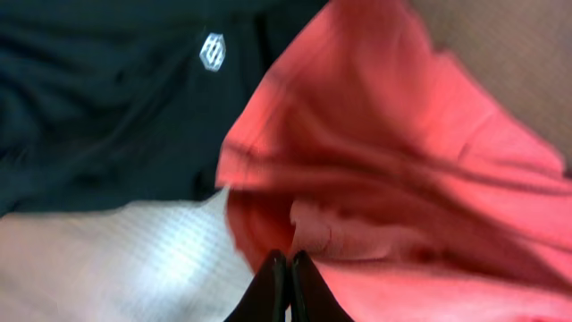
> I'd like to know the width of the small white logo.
About 1.6 cm.
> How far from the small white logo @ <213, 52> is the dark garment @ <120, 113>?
About 8.1 cm.
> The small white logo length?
About 2.4 cm.
